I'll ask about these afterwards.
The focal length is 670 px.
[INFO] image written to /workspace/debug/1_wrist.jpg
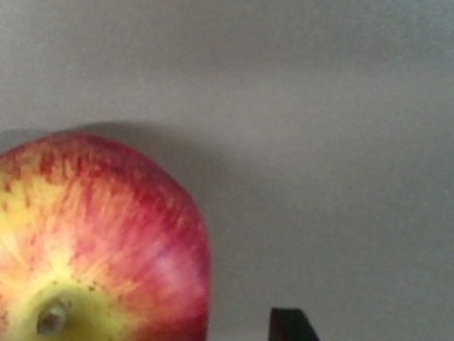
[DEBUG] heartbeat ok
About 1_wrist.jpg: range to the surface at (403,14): 20.2 centimetres
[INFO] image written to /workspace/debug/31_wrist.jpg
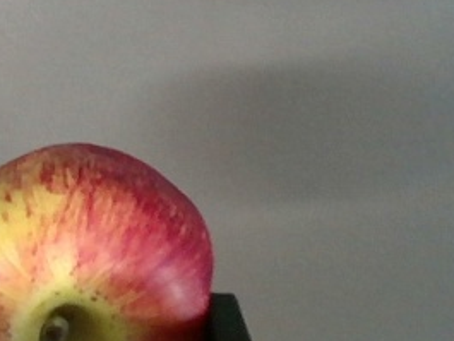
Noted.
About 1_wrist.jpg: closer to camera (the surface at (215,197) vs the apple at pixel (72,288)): the apple at pixel (72,288)
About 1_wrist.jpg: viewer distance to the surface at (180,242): 15.1 centimetres
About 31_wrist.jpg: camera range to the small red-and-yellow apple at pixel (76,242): 14.0 centimetres
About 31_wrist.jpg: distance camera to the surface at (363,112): 34.7 centimetres
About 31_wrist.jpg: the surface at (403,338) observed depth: 39.2 centimetres
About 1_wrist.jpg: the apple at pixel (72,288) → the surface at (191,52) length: 8.3 centimetres
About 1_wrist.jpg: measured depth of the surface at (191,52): 19.5 centimetres
